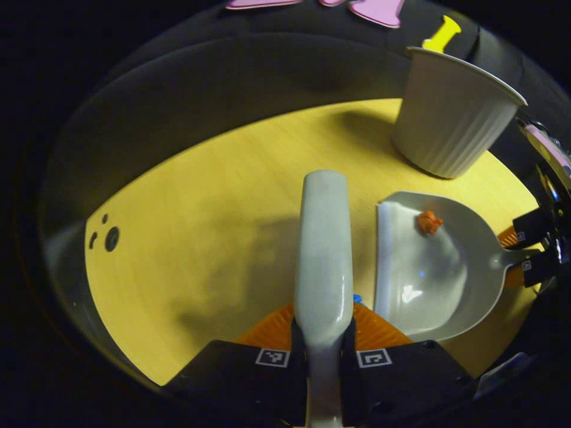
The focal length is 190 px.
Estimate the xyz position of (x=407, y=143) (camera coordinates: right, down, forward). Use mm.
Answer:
(193, -136, 246)

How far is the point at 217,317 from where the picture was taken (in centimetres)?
18.2

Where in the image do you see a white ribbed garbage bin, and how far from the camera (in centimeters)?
(451, 119), 14.6 centimeters

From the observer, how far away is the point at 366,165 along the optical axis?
10.82 inches

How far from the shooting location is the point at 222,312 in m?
0.18

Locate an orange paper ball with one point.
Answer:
(429, 222)

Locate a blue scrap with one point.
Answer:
(357,298)

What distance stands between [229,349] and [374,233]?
0.21 m

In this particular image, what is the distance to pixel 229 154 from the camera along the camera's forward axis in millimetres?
326

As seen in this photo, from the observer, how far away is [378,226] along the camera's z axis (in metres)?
0.21

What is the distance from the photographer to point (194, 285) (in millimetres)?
201

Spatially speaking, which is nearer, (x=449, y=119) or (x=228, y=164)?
(x=449, y=119)

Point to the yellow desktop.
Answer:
(207, 197)

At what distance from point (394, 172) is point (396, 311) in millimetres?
234

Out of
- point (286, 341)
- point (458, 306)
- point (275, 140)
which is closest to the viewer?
point (286, 341)

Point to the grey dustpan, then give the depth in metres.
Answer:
(434, 267), 0.176 metres

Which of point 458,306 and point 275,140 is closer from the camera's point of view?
point 458,306

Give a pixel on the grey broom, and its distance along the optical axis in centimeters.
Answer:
(324, 249), 11.4 centimeters

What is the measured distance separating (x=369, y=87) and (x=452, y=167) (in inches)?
11.70

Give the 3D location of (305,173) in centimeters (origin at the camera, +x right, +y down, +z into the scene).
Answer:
(2.8, -6.9, 27.7)

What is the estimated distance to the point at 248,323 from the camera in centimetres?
17.5

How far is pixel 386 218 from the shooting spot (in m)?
0.22

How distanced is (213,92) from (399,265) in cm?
42.1
